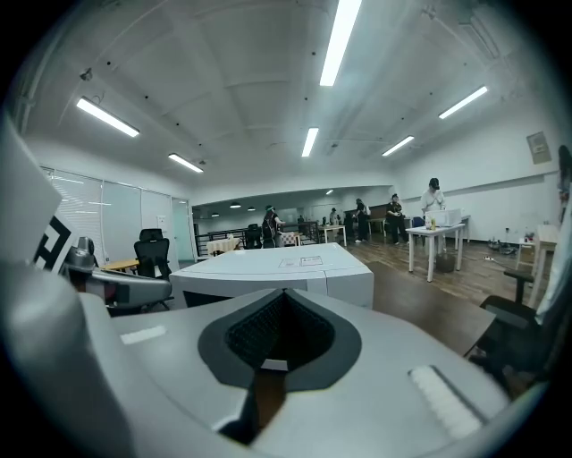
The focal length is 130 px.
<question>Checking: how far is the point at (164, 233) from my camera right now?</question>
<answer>349.7cm</answer>
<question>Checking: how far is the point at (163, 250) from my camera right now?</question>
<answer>176.9cm</answer>
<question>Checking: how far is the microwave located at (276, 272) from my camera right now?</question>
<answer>25.8cm</answer>
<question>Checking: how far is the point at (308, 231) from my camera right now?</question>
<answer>540.4cm</answer>
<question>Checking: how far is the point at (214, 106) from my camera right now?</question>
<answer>217.8cm</answer>
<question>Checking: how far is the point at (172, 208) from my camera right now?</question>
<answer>386.8cm</answer>
